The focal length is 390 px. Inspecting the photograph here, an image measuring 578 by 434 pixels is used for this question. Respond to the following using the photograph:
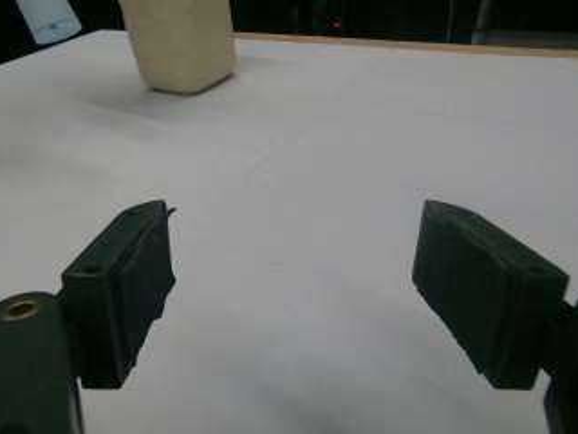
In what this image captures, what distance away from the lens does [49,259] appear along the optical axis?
7.84 inches

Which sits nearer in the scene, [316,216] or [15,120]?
[316,216]

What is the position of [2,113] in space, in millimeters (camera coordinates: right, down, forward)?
(-286, -104, 369)

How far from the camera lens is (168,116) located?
33.1cm

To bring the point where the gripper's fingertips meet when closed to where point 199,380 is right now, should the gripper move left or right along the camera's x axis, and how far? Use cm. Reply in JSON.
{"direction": "left", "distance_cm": 3.4}

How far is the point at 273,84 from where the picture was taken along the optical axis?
0.373 meters

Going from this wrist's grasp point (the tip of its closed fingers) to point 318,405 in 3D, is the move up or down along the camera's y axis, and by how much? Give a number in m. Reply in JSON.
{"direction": "down", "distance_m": 0.057}

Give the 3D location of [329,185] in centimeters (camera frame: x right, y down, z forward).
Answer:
(2.3, -1.9, 23.4)

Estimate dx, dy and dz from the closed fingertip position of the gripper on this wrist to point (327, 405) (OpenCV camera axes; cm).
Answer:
(1.3, 5.7, 2.3)

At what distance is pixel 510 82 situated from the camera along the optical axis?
33.0cm

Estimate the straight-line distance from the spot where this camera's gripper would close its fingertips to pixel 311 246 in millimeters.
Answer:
84

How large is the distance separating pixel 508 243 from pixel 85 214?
222 mm

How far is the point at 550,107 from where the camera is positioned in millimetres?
287

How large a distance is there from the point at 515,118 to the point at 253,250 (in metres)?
0.210

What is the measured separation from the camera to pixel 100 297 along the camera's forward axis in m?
0.067

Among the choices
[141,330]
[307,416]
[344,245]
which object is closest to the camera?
[141,330]

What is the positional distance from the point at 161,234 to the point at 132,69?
42.5cm

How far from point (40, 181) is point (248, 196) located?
154 mm

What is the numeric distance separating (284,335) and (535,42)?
160.0 cm

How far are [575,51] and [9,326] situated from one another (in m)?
0.518

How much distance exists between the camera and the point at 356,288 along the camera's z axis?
0.175m

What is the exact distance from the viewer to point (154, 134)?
30.6 cm

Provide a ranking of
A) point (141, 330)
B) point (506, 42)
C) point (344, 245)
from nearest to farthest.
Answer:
point (141, 330), point (344, 245), point (506, 42)

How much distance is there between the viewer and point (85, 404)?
0.138 m

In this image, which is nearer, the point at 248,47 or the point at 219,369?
the point at 219,369

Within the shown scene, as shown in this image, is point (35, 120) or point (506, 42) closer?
point (35, 120)

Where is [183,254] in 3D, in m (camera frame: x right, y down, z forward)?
(-0.054, 0.019, 0.197)
